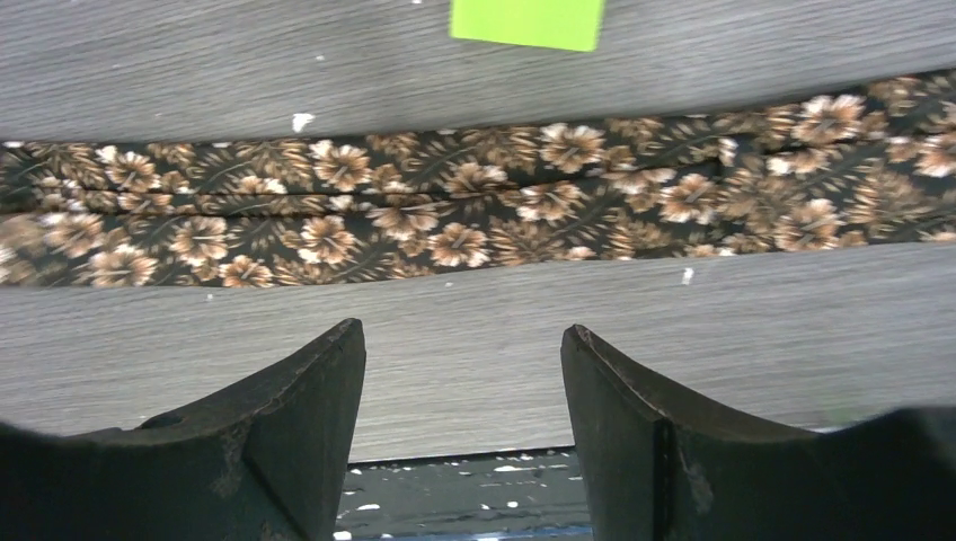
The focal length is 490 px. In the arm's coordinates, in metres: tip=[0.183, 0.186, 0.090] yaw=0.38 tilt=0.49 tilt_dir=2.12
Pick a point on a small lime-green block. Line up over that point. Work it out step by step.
Small lime-green block: at (536, 23)
Spot straight below the gripper: (479, 254)
Offset right in the picture ≈ 0.020 m
Offset up in the picture ≈ 0.090 m
Picture right, in the arm's axes = (cos(yaw), sin(yaw)) = (cos(0.38), sin(0.38)) = (0.929, 0.371)
Picture up, in the arm's axes = (-sin(yaw), cos(yaw)) = (-0.371, 0.929)
Move = offset right × picture right + offset up × picture up = 0.020 × (0.929, 0.371) + 0.090 × (-0.371, 0.929) = (-0.015, 0.091) m
Target = tip + move = (0.183, 0.186) + (-0.015, 0.091) = (0.168, 0.277) m
Length of the move = √((-0.015)² + 0.091²) = 0.092 m
Lined up already (within 0.02 m)? 0.092 ≥ 0.02, so no
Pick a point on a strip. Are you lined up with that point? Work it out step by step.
Strip: at (821, 174)
Spot straight below the gripper: (479, 254)
Offset right in the picture ≈ 0.140 m
Offset up in the picture ≈ 0.037 m
Picture right, in the arm's axes = (cos(yaw), sin(yaw)) = (cos(0.38), sin(0.38)) = (0.929, 0.371)
Picture up, in the arm's axes = (-sin(yaw), cos(yaw)) = (-0.371, 0.929)
Move = offset right × picture right + offset up × picture up = 0.140 × (0.929, 0.371) + 0.037 × (-0.371, 0.929) = (0.116, 0.086) m
Target = tip + move = (0.183, 0.186) + (0.116, 0.086) = (0.299, 0.272) m
Length of the move = √(0.116² + 0.086²) = 0.144 m
Lined up (within 0.02 m)? 0.144 ≥ 0.02, so no
